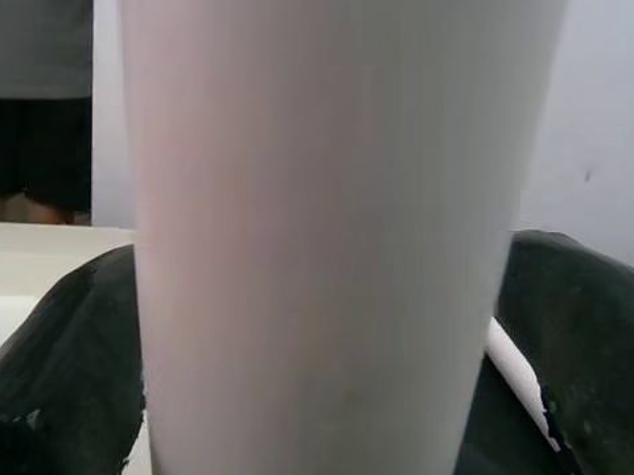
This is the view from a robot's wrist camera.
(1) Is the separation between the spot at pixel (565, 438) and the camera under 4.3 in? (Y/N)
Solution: Y
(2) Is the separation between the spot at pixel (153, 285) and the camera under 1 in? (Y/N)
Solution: N
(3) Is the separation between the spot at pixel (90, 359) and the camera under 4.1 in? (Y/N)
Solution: Y
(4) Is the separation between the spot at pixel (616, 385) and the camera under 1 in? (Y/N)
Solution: N
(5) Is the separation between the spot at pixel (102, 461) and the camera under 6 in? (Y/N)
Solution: Y
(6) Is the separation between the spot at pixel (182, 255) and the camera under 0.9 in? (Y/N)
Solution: N
